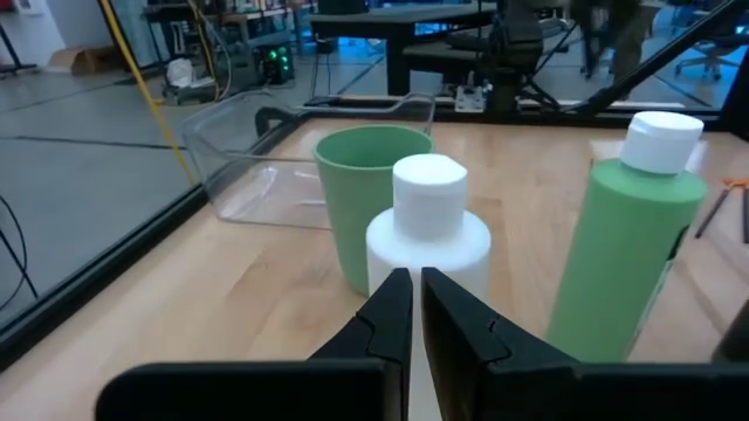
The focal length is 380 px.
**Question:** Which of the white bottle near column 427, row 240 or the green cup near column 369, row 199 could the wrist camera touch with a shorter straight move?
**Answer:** the white bottle

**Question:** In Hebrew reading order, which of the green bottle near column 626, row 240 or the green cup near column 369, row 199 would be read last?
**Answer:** the green cup

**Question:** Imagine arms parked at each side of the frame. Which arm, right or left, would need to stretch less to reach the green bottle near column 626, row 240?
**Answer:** right

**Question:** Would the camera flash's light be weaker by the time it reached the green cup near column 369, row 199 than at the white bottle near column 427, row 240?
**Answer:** yes

